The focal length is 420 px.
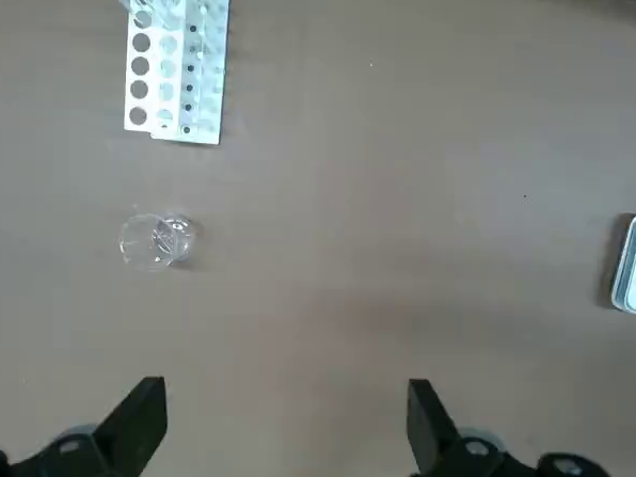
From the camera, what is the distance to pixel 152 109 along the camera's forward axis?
0.523 metres

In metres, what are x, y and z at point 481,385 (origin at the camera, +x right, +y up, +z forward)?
(0.264, -0.237, 0.660)

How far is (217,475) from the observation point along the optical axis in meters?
0.675

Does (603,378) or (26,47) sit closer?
(26,47)

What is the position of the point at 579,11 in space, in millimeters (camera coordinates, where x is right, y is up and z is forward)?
(375, 325, 605)

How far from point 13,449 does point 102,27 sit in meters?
0.696

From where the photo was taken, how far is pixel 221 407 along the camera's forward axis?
0.663 meters

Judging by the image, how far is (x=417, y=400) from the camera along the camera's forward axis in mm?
124

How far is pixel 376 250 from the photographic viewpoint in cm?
63.8

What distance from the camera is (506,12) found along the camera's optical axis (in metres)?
0.605

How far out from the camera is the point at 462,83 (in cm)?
61.4

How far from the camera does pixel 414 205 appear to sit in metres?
0.632

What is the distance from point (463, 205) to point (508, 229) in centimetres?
8.0

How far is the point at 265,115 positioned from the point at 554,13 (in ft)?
1.447

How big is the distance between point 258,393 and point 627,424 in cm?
60.2

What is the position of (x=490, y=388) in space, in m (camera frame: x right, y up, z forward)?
(0.278, -0.243, 0.661)

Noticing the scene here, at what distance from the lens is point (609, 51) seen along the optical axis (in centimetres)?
61.0

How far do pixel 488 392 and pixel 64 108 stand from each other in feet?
2.600

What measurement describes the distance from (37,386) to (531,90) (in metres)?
0.903
